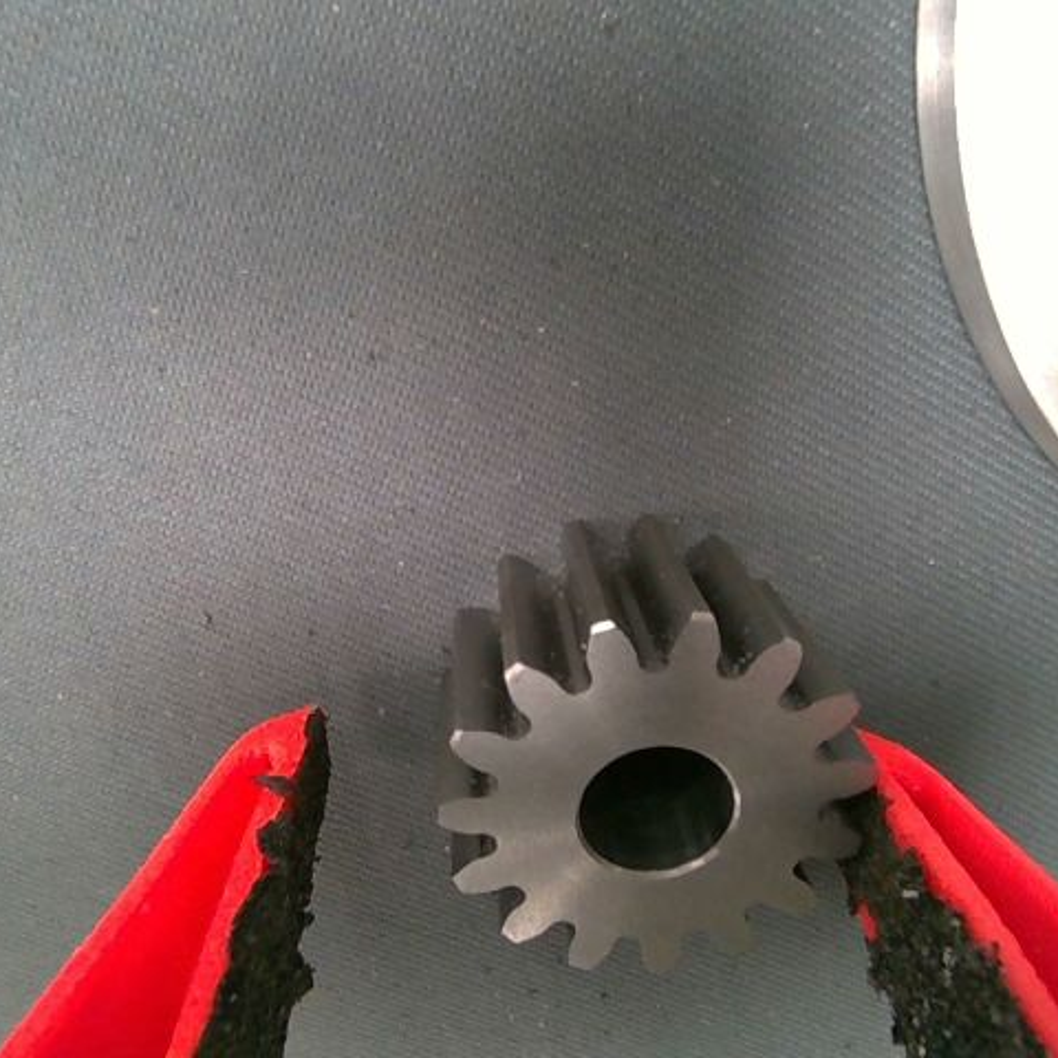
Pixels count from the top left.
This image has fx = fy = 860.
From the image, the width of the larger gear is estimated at 4.0 cm.
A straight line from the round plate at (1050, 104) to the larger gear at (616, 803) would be 8.0 cm long.
